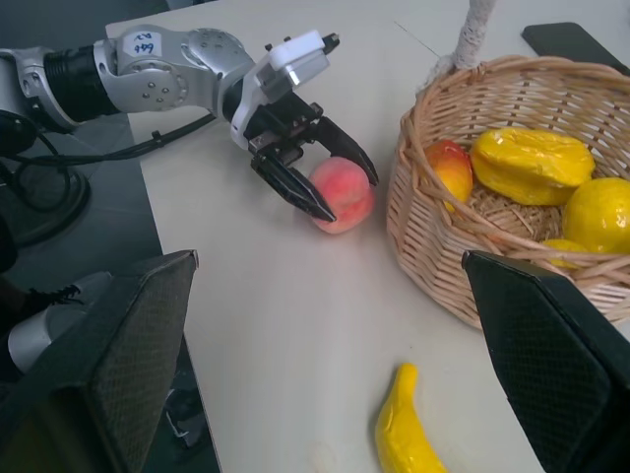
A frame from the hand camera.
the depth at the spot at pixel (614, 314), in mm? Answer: 218 mm
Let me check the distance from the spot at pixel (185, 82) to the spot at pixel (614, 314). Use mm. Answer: 328 mm
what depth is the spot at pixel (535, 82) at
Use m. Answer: 0.315 m
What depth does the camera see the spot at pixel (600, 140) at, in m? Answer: 0.321 m
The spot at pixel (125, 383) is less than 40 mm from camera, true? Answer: no
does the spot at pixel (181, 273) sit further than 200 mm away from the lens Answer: no
